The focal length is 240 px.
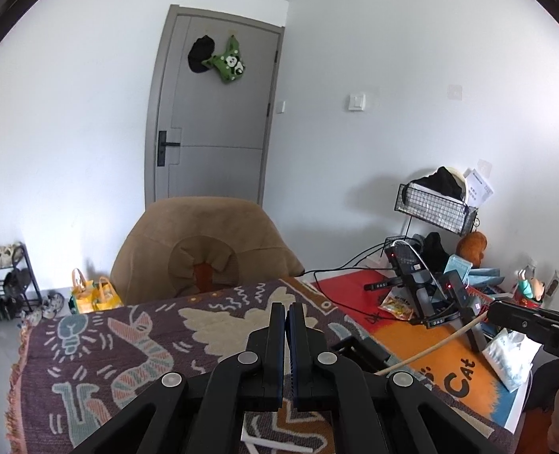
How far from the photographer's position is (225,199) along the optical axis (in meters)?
0.750

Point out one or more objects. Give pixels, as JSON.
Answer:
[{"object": "pale chopstick", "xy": [436, 347]}]

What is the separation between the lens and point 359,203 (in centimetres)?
108.3

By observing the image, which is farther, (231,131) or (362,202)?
(231,131)

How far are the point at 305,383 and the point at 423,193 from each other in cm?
74.7

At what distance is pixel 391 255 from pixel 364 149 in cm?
64.1

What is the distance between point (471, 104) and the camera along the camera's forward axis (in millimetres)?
566

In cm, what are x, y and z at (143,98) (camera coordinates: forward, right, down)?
(120.9, -85.2, -82.3)

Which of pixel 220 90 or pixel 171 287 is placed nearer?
pixel 171 287

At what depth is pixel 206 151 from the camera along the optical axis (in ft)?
5.133

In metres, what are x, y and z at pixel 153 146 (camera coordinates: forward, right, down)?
(1.359, -0.803, -0.529)

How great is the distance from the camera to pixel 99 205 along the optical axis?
1.284 meters

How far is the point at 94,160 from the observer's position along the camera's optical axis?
3.858ft

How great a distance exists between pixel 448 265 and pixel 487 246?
0.752 feet

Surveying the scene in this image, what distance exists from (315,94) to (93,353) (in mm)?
1491

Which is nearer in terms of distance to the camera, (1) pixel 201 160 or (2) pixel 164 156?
(2) pixel 164 156

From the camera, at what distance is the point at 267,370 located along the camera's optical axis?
2.88 inches

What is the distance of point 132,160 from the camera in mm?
1320
